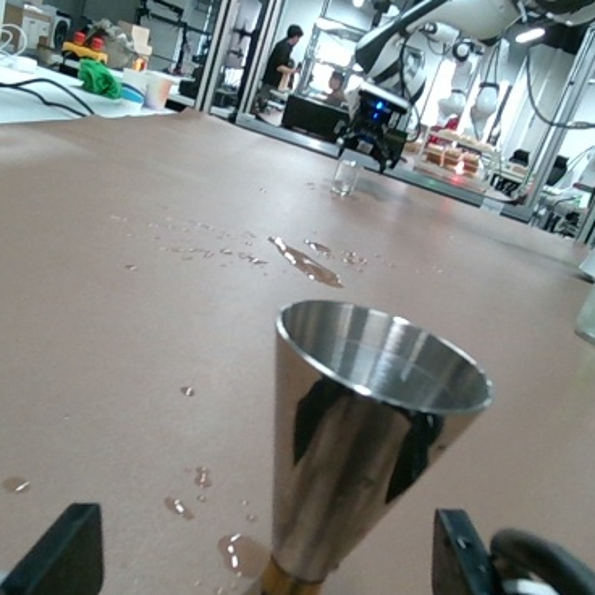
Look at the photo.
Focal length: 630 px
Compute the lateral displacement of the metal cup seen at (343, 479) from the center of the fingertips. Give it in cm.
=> 1.8cm right.
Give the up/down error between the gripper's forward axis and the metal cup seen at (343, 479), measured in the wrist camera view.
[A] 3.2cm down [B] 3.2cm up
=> B
